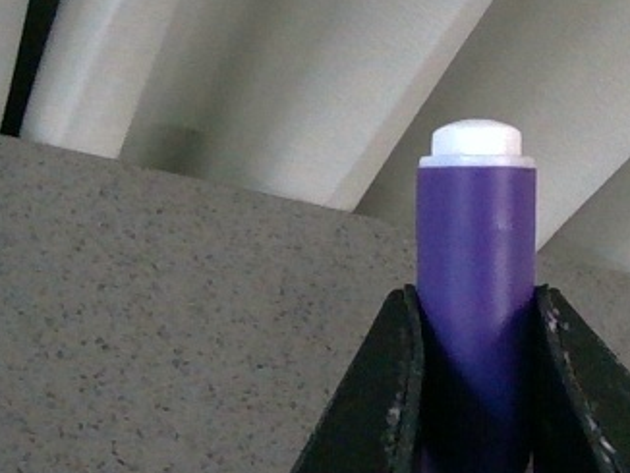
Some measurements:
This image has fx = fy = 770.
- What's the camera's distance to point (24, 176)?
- 34.5 centimeters.
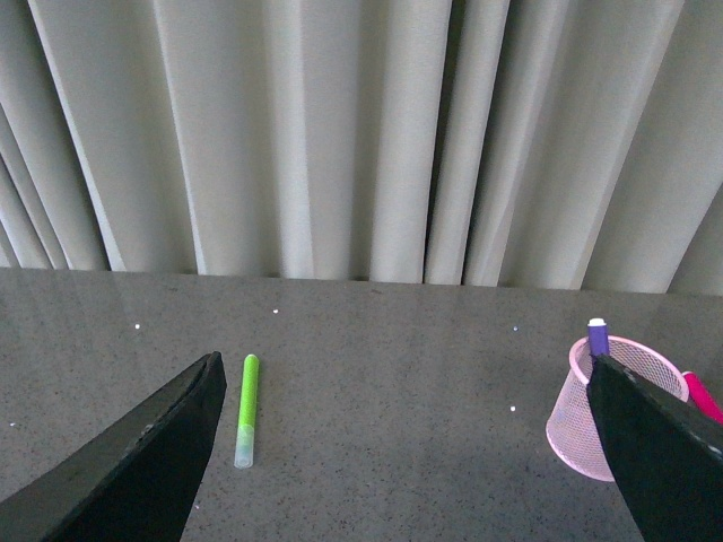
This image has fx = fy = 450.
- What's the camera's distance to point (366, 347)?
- 53.6 centimeters.
